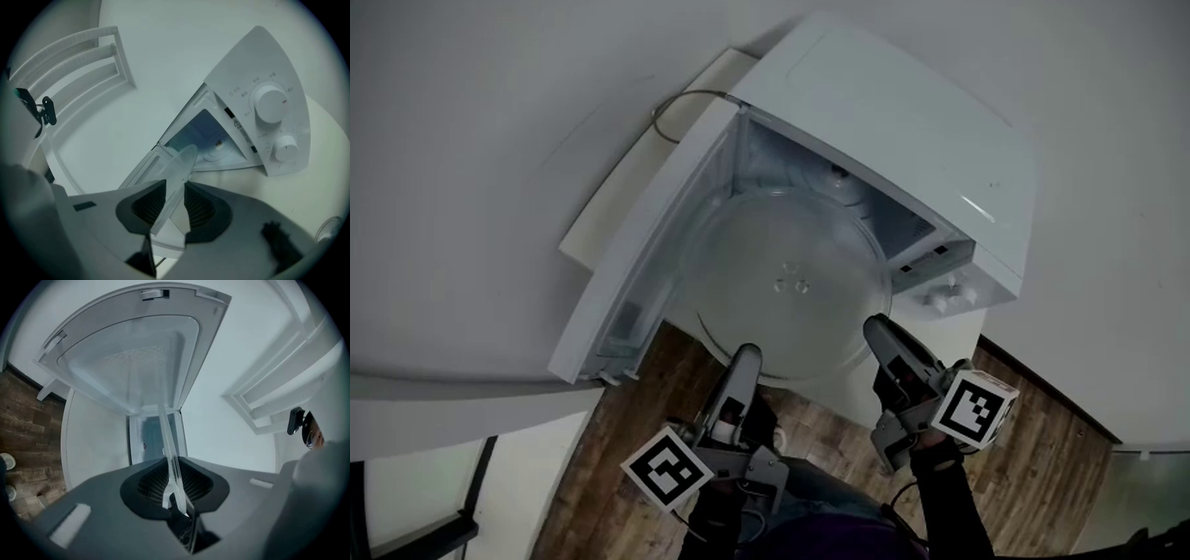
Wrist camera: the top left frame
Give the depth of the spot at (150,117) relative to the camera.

67.4 centimeters

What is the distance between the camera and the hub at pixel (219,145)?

34.4 centimeters

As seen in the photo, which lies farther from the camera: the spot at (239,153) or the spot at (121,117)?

the spot at (121,117)

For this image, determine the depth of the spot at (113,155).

48.1 centimeters

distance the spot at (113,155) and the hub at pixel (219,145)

63.5 centimeters

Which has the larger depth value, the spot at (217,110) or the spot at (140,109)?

the spot at (140,109)

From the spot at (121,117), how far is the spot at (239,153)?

75.1 centimeters

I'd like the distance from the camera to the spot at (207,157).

35.3 centimeters

